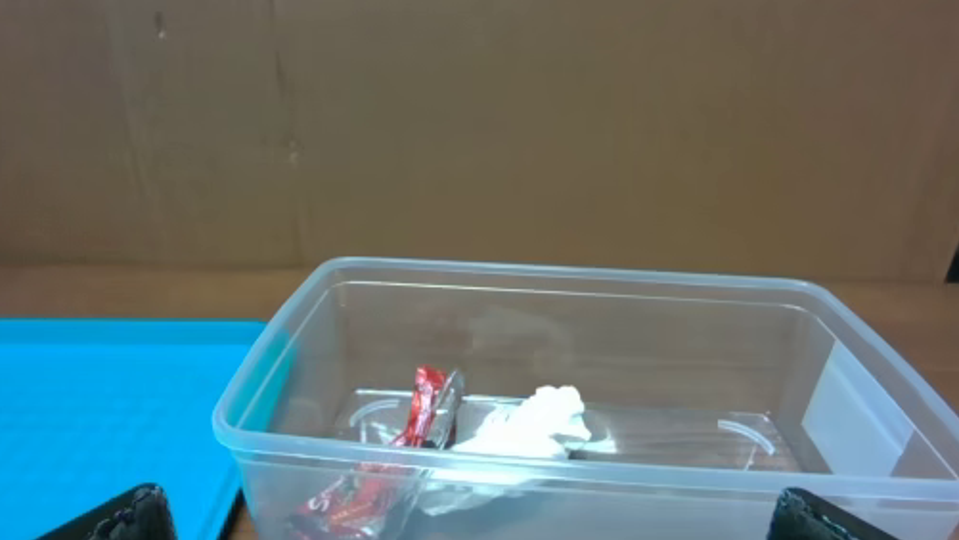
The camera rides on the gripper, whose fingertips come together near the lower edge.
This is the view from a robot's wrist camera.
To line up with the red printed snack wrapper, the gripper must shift left.
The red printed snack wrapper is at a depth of 0.27 m.
